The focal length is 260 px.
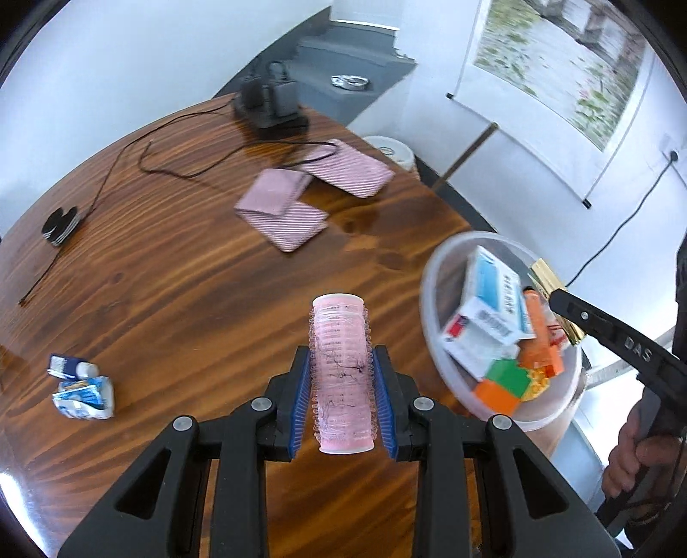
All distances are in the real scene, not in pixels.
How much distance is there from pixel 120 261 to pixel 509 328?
440mm

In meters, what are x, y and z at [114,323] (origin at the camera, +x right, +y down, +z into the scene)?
(-0.249, 0.040, 0.212)

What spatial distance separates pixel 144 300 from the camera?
0.757ft

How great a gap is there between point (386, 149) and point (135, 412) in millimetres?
1389

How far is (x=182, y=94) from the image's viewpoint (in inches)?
45.58

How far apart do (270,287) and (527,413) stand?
29.9 cm

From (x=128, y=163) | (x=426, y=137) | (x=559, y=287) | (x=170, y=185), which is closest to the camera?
(x=559, y=287)

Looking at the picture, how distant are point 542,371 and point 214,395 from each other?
317 millimetres

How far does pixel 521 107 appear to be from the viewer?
674mm

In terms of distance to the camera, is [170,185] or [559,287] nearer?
[559,287]

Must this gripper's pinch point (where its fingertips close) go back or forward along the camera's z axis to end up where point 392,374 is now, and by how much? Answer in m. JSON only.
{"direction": "back", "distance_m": 0.036}

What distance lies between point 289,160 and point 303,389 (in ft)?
1.205

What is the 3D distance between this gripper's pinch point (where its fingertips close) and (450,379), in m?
0.113

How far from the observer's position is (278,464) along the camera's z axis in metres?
0.173

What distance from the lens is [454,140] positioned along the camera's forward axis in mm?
1057

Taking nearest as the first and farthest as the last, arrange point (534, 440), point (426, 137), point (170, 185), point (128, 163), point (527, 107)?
point (534, 440)
point (170, 185)
point (128, 163)
point (527, 107)
point (426, 137)

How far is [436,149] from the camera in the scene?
46.63 inches

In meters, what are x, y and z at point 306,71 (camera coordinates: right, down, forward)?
(-0.193, -1.290, 1.186)

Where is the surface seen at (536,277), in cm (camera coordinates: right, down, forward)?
(17.0, -0.8, 18.0)

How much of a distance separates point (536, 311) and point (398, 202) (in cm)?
22.5

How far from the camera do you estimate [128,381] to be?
186 millimetres

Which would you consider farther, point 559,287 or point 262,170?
point 262,170

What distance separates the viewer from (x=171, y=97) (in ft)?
3.693

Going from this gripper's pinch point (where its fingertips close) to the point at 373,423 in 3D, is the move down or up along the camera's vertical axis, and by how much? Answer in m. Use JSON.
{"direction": "down", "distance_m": 0.025}

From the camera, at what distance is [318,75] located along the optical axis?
115.1cm

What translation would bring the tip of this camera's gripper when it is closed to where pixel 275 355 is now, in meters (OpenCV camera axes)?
(-0.056, 0.025, 0.090)

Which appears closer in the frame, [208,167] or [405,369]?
[405,369]
